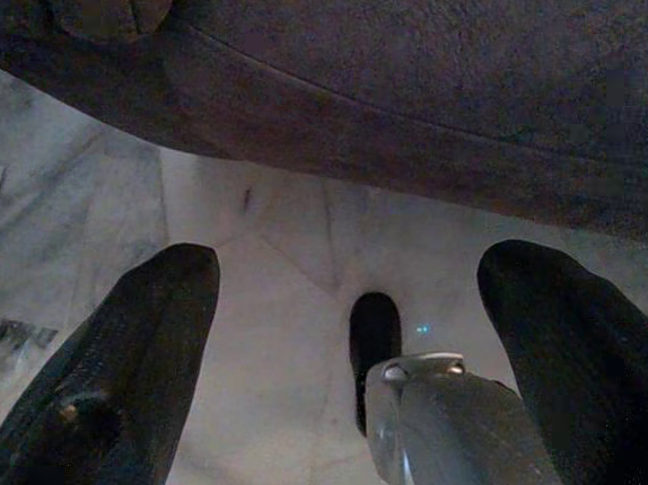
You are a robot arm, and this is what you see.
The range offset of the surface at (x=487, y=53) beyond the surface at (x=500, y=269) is 4.9 inches.
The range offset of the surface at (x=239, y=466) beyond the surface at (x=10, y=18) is 17.8 inches.
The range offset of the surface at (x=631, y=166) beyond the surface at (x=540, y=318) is 6.9 inches.
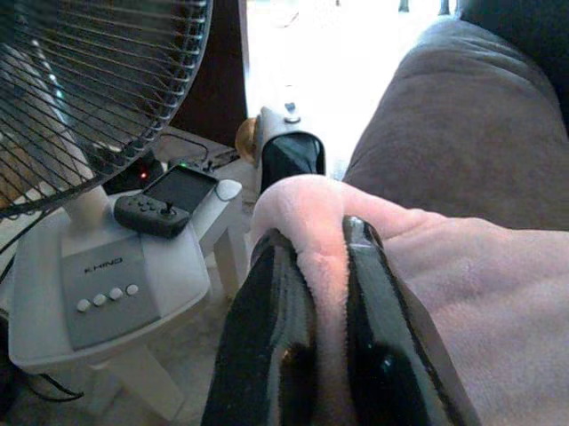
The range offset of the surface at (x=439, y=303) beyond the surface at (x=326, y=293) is 0.9 inches.
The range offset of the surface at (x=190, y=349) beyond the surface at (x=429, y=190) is 20.0 inches.
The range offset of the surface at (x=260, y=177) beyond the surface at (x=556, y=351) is 37.1 inches.
